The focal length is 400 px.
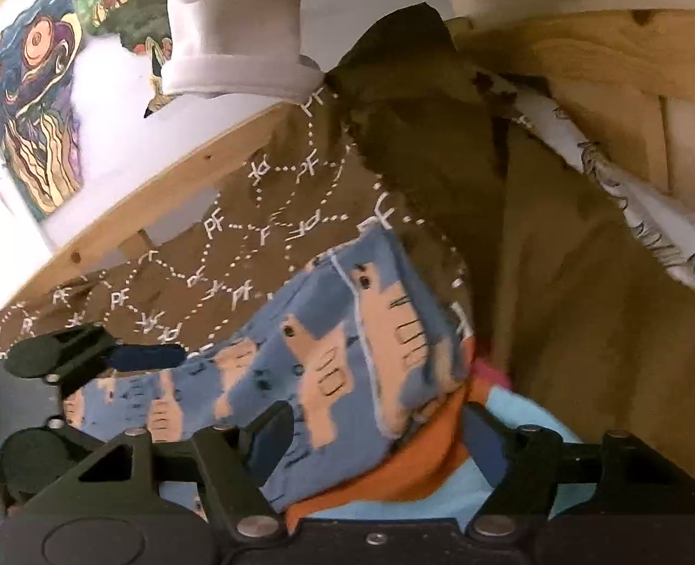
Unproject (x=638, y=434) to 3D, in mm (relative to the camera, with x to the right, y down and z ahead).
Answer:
(88, 45, 93)

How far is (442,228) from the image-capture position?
0.242 m

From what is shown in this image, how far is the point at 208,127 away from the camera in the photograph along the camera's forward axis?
0.550 meters

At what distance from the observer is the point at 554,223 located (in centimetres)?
17.9

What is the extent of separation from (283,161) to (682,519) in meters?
0.428

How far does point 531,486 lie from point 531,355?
0.320 ft

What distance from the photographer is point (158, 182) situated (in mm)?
516

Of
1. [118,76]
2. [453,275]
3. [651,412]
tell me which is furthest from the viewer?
[118,76]

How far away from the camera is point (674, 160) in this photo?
0.206 metres

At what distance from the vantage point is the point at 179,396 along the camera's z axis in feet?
1.022

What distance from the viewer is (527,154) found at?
229 mm

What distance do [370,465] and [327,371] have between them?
0.065 meters

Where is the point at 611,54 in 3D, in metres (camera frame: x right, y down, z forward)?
(0.174, -0.161, 0.199)

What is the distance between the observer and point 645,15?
148 mm

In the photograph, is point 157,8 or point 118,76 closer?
point 157,8

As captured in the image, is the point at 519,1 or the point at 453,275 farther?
the point at 519,1

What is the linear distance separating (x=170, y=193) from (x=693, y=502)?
23.55 inches

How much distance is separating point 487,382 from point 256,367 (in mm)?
170

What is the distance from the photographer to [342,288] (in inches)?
9.53

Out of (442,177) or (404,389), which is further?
(442,177)

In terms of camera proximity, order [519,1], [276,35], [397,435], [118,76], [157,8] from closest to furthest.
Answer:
[397,435], [276,35], [519,1], [157,8], [118,76]

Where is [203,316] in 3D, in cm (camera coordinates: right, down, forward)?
(-14.0, 3.1, 37.4)

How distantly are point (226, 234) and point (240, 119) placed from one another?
0.668 ft
